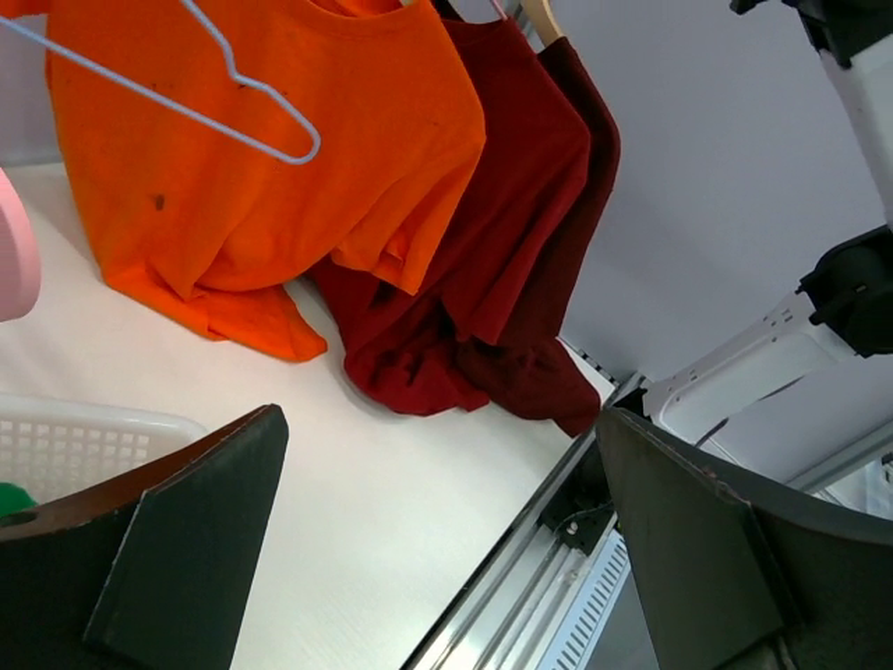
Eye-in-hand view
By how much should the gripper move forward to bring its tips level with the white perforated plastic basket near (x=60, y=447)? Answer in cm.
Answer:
Around 10.7cm forward.
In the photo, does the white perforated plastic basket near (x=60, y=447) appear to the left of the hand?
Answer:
yep
